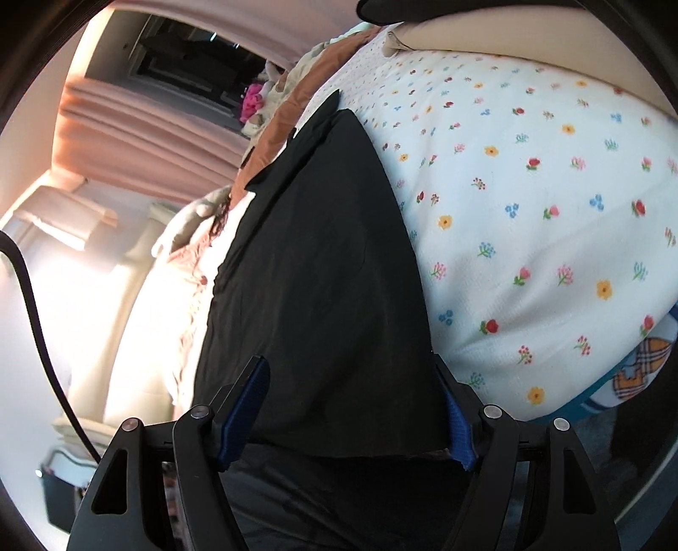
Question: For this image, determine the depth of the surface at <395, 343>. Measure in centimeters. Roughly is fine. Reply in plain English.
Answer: Approximately 13 cm.

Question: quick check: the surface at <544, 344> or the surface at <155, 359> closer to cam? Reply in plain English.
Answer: The surface at <544, 344> is closer to the camera.

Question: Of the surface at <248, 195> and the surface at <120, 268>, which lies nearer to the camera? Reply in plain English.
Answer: The surface at <248, 195> sits closer.

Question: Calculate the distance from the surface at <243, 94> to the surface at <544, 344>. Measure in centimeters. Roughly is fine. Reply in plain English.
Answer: 234 cm

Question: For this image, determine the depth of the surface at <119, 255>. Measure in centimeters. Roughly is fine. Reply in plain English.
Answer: The camera is 130 cm from the surface at <119, 255>.

